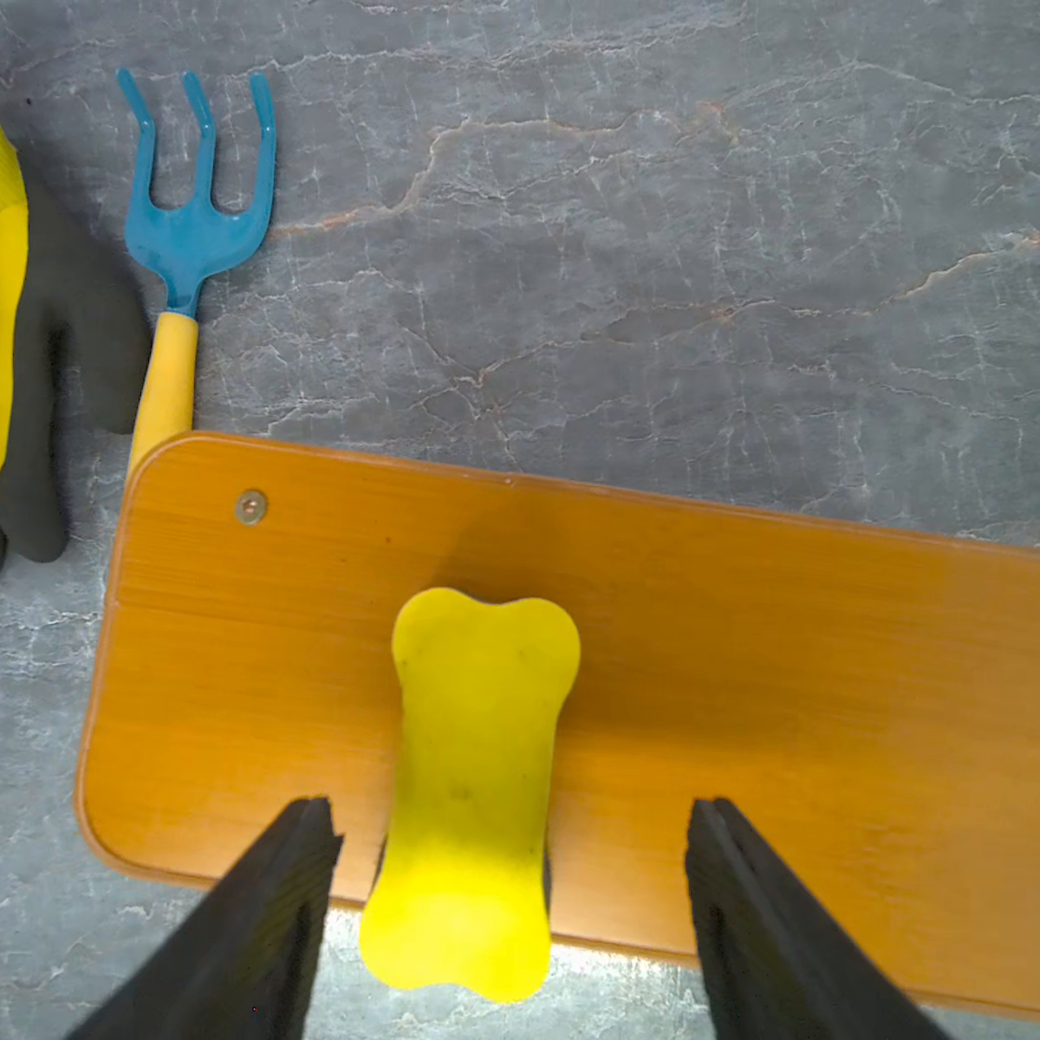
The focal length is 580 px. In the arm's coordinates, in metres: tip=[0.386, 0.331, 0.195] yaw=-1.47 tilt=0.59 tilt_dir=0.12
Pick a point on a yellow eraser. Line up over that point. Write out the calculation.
Yellow eraser: pixel (457, 926)
Where the gripper would land: (508, 795)
Error right in the image ≈ -0.010 m
Error up in the image ≈ -0.023 m
Image right, in the arm's axes = (cos(yaw), sin(yaw)) = (cos(-1.47), sin(-1.47)) = (0.101, -0.995)
Image up, in the arm's axes = (-sin(yaw), cos(yaw)) = (0.995, 0.101)
Move = error right × image right + error up × image up = -0.010 × (0.101, -0.995) + (-0.023) × (0.995, 0.101) = (-0.024, 0.008) m
Target = tip + move = (0.386, 0.331) + (-0.024, 0.008) = (0.362, 0.339) m
Length of the move = √((-0.024)² + 0.008²) = 0.025 m
Lined up to begin with (within 0.02 m)? 0.025 ≥ 0.02, so no
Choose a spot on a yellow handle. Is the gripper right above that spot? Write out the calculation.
Yellow handle: pixel (167, 392)
Where the gripper would land: (508, 795)
Error right in the image ≈ -0.163 m
Error up in the image ≈ 0.120 m
Image right, in the arm's axes = (cos(yaw), sin(yaw)) = (cos(-1.47), sin(-1.47)) = (0.101, -0.995)
Image up, in the arm's axes = (-sin(yaw), cos(yaw)) = (0.995, 0.101)
Move = error right × image right + error up × image up = -0.163 × (0.101, -0.995) + 0.120 × (0.995, 0.101) = (0.103, 0.174) m
Target = tip + move = (0.386, 0.331) + (0.103, 0.174) = (0.489, 0.505) m
Length of the move = √(0.103² + 0.174²) = 0.202 m
Lined up (within 0.02 m)? 0.202 ≥ 0.02, so no
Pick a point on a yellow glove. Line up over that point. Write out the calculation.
Yellow glove: pixel (6, 279)
Where the gripper would land: (508, 795)
Error right in the image ≈ -0.230 m
Error up in the image ≈ 0.163 m
Image right, in the arm's axes = (cos(yaw), sin(yaw)) = (cos(-1.47), sin(-1.47)) = (0.101, -0.995)
Image up, in the arm's axes = (-sin(yaw), cos(yaw)) = (0.995, 0.101)
Move = error right × image right + error up × image up = -0.230 × (0.101, -0.995) + 0.163 × (0.995, 0.101) = (0.139, 0.245) m
Target = tip + move = (0.386, 0.331) + (0.139, 0.245) = (0.525, 0.576) m
Length of the move = √(0.139² + 0.245²) = 0.282 m
Lined up to begin with (within 0.02 m)? 0.282 ≥ 0.02, so no
